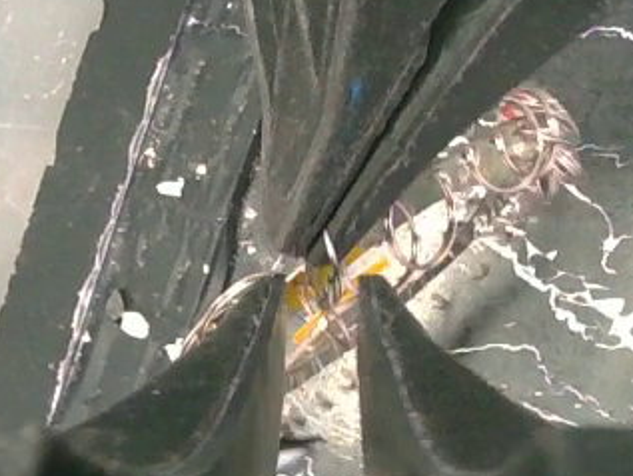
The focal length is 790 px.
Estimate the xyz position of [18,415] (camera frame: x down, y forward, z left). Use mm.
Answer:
(99, 446, 167)

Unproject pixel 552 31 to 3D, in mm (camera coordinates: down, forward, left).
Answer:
(-30, 111, -34)

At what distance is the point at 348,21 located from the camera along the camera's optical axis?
107 millimetres

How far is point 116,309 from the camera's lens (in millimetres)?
428

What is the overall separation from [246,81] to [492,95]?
308 mm

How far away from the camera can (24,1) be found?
1.528ft

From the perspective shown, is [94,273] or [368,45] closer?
[368,45]

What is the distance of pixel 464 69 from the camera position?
4.51 inches

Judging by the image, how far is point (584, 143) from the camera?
0.35m

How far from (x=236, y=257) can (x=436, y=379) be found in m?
0.34

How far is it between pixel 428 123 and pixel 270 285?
3.9 centimetres

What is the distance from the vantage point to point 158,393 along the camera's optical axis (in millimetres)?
90

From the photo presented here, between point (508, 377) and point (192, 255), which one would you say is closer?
point (508, 377)

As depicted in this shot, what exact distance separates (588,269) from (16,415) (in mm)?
317

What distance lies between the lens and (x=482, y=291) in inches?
14.27

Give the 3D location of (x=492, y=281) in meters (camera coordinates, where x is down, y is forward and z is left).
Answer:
(0.019, 0.361, -0.081)

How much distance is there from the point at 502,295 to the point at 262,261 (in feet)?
0.42

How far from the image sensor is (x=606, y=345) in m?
0.34

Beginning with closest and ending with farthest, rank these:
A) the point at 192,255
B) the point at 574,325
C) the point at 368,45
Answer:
the point at 368,45, the point at 574,325, the point at 192,255

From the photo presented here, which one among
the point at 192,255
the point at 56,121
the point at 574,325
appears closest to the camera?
the point at 574,325

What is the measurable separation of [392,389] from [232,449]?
26mm

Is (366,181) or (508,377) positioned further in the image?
(508,377)

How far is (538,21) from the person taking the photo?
0.355 feet
